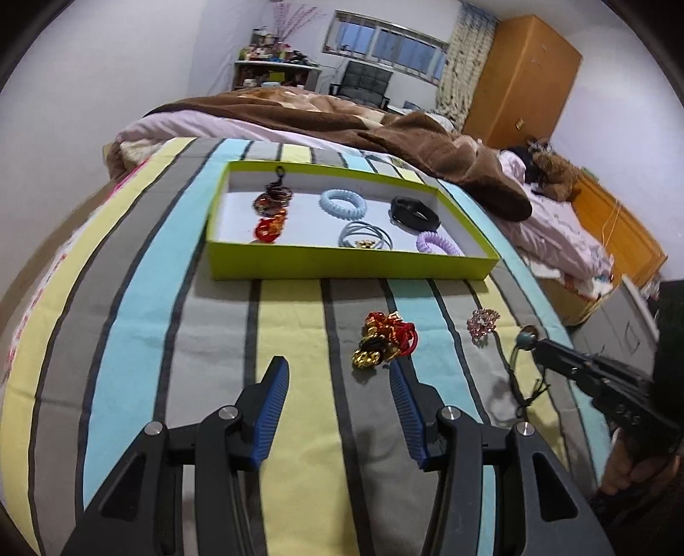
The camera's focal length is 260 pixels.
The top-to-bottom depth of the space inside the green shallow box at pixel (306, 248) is 3.0 cm.
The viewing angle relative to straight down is 47 deg.
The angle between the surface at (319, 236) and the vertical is 89 deg.
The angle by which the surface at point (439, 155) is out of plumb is 54 deg.
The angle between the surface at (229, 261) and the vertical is 0 deg.
